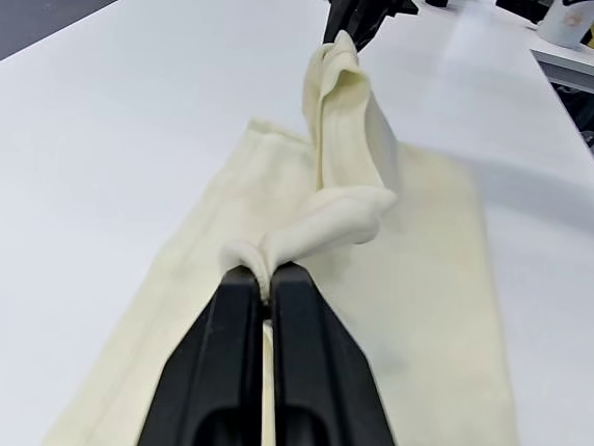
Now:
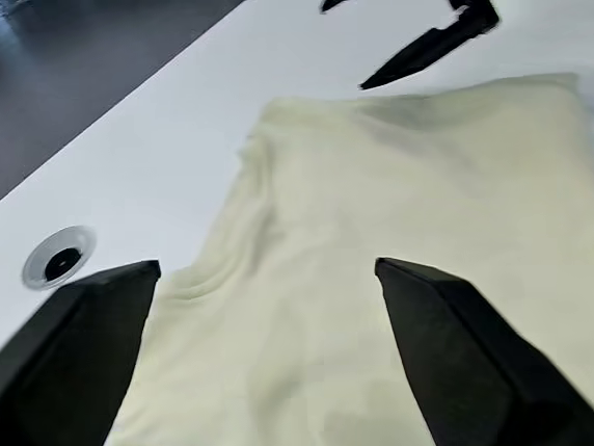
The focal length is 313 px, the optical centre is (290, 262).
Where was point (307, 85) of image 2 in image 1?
[218, 91]
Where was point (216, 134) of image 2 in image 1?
[123, 115]
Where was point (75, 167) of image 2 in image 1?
out of view
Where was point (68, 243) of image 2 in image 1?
out of view
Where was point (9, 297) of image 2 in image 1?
out of view
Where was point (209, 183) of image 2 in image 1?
[118, 163]
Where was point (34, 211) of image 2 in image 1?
out of view
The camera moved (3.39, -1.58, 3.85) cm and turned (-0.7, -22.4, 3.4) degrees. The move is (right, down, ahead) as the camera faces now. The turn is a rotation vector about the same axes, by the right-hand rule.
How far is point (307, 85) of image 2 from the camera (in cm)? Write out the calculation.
Match in image 1: (218, 91)
Lens distortion: small
With the camera's turn undone = (218, 91) rotated by (0.7, 22.4, -3.4) degrees = (332, 90)
Shift in x = 332 - 307 = 25 px
Pixels from centre = 332 - 290 = 42 px
Depth = (focal length * move right - pixels from centre * move ahead) / shift = (313 * 3.39 - 42 * 3.85) / 25 = (1061.07 - 161.7) / 25 = 899.37 / 25 = 36.0 cm
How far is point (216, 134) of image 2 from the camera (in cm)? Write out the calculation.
Match in image 1: (123, 115)
Lens distortion: small
With the camera's turn undone = (123, 115) rotated by (0.7, 22.4, -3.4) degrees = (251, 134)
Shift in x = 251 - 216 = 35 px
Pixels from centre = 251 - 290 = -39 px
Depth = (focal length * move right - pixels from centre * move ahead) / shift = (313 * 3.39 - (-39) * 3.85) / 35 = (1061.07 - (-150.15)) / 35 = 1211.22 / 35 = 34.6 cm
